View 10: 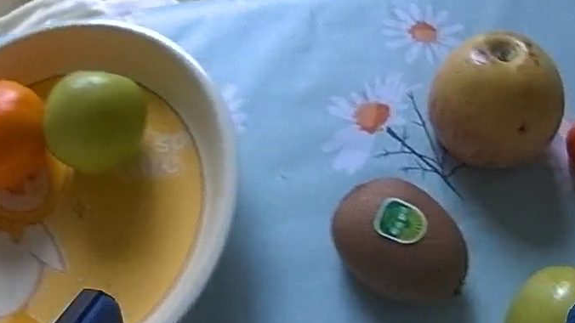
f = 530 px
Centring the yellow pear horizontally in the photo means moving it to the left.
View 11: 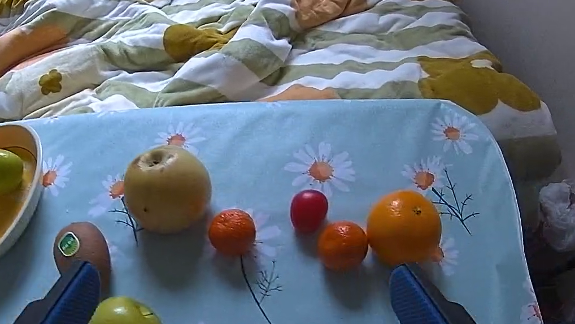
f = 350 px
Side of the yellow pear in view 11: left.
